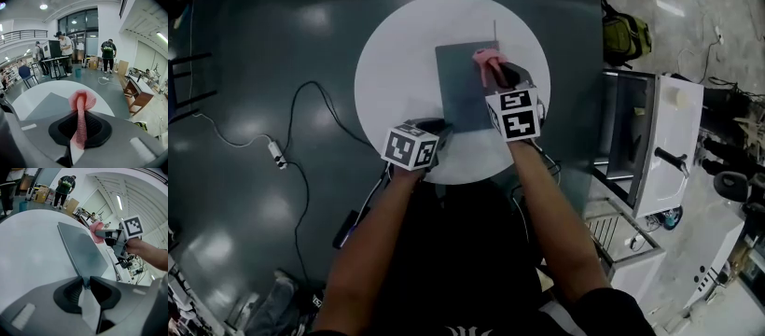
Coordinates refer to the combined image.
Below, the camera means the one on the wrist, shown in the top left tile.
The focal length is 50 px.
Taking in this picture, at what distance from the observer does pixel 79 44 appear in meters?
3.243

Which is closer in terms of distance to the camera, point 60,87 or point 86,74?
point 60,87

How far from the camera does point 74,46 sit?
3374 mm

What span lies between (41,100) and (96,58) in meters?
3.177

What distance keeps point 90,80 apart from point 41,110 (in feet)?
5.639

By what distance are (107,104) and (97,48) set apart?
398.6cm

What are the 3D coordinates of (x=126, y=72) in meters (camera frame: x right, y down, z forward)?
(2.893, -0.801, 2.749)

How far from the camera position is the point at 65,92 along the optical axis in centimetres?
23.3

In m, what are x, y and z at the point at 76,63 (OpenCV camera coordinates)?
(-0.646, -1.783, 4.031)

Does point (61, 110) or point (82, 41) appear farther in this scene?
point (82, 41)

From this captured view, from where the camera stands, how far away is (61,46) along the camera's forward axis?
1345mm

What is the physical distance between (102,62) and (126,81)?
1663 mm

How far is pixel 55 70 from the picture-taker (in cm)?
143.6

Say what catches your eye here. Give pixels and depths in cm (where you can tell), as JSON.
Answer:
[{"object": "pink mesh cloth", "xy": [80, 108]}, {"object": "cover", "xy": [47, 104], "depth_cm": 15.1}]

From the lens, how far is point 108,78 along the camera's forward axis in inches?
77.08

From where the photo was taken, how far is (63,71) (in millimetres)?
2517

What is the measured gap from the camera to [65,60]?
1765mm

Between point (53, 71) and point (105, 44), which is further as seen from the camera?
point (53, 71)
